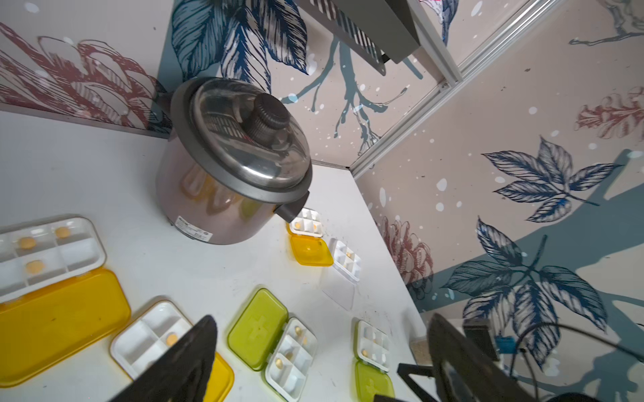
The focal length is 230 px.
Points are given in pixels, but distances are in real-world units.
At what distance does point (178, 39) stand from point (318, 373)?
555 millimetres

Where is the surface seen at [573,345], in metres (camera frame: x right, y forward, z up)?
(0.529, 0.472, -0.293)

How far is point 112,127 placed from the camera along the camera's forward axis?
38.1cm

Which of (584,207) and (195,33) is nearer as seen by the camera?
(195,33)

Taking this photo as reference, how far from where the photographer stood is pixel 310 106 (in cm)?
56.7

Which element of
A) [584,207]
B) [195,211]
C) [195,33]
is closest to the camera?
[195,211]

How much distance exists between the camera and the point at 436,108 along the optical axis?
693 mm

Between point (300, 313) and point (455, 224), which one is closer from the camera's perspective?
point (300, 313)

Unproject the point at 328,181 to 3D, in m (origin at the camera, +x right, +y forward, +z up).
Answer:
(0.025, 0.714, 0.044)

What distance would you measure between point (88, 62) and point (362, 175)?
763mm

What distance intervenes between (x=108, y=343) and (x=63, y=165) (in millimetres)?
229

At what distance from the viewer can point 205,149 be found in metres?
0.245

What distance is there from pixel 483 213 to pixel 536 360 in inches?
12.81

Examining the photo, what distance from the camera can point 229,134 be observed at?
10.31 inches

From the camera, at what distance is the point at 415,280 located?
72.4 cm

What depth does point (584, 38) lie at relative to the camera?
476 mm

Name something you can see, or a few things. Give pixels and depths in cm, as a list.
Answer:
- orange-yellow lid (59, 324): 23.4 cm

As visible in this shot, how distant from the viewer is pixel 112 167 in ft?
1.126
